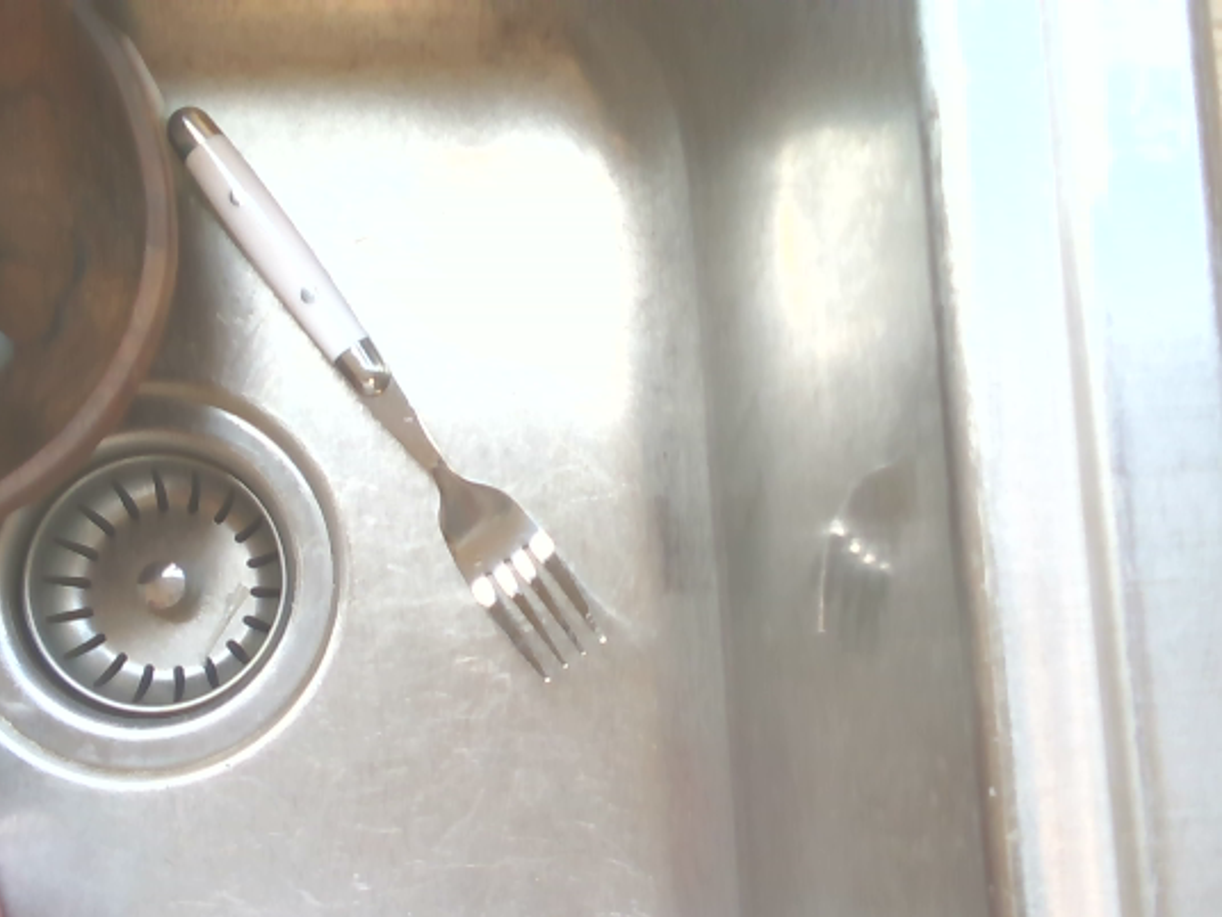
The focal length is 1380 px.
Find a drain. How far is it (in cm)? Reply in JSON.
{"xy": [156, 560], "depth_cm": 41.3}
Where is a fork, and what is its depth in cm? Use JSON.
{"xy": [500, 548], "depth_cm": 41.0}
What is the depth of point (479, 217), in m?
0.413
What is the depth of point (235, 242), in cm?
41.1
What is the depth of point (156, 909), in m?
0.403
